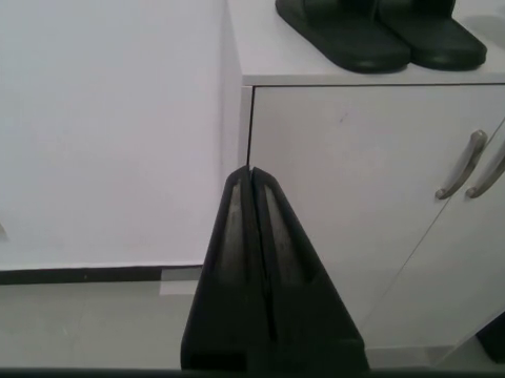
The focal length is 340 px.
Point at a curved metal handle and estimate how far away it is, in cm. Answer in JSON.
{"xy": [480, 137], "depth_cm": 30.6}
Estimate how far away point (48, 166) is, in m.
0.630
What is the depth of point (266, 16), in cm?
33.6
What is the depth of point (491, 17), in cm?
32.4
